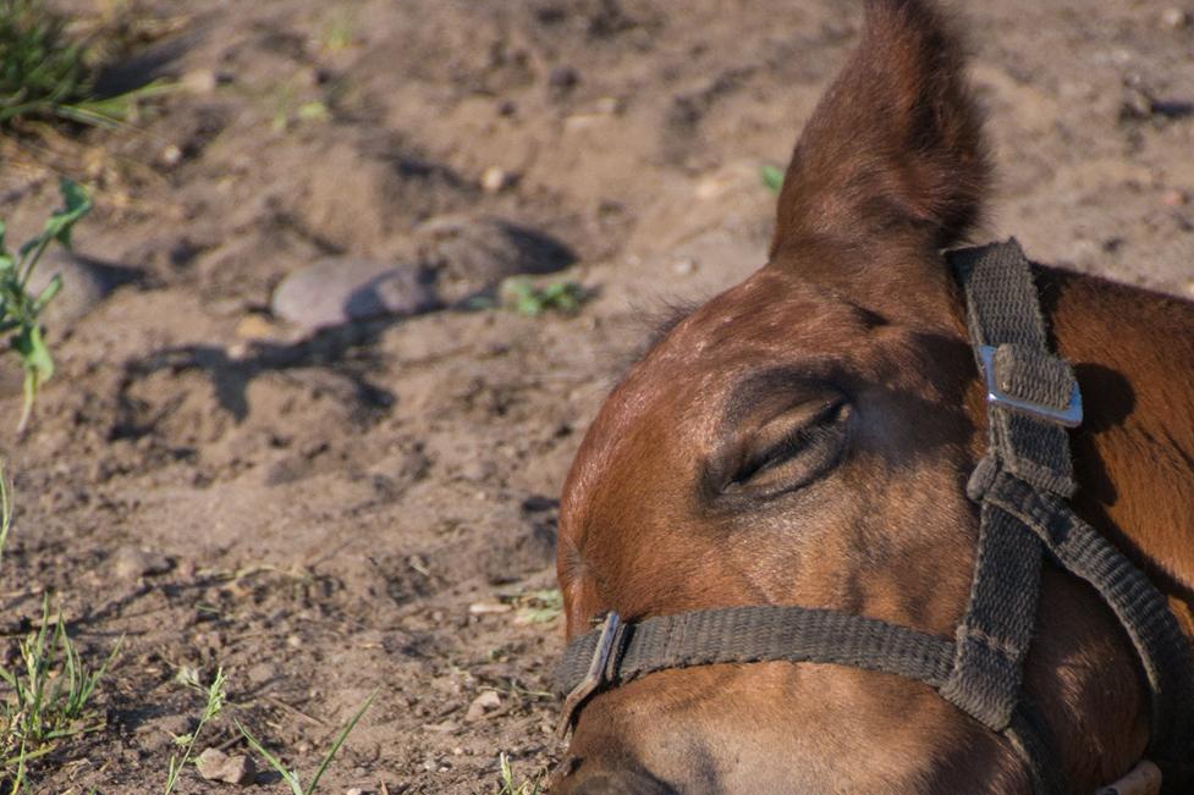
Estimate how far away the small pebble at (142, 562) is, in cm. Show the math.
Opposite edges: (110, 564), (173, 564)
Actual span ≈ 15.9 cm
Span in the image = 173 - 110 = 63 px
Focal length ≈ 3580 px
Depth = focal length × actual span / span in the image = 3580 × 15.9 / 63 = 903.5 cm
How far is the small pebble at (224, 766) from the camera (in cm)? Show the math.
Opposite edges: (194, 762), (255, 774)
Actual span ≈ 12.9 cm
Span in the image = √((255 - 194)² + (774 - 762)²) = 62 px
Depth = focal length × actual span / span in the image = 3580 × 12.9 / 62 = 744.9 cm
